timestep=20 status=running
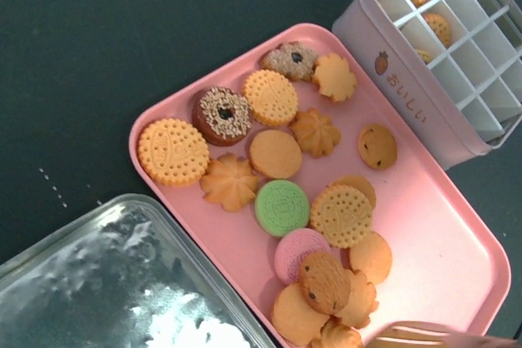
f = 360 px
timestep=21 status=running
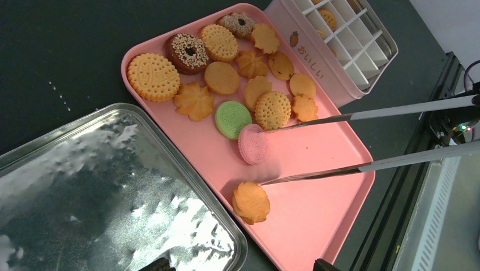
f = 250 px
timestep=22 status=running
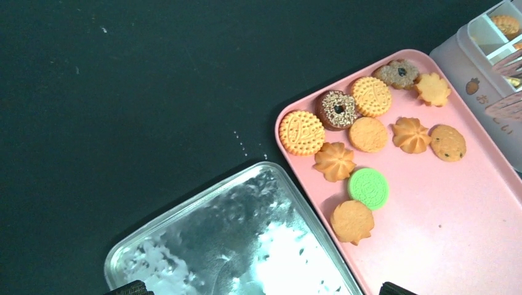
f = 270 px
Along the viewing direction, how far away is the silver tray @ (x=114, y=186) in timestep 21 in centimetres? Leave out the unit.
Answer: 19.3
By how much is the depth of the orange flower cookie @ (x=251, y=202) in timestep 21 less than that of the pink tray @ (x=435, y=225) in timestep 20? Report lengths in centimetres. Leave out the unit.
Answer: 9.2
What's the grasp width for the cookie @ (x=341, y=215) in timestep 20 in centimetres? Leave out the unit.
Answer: 4.9
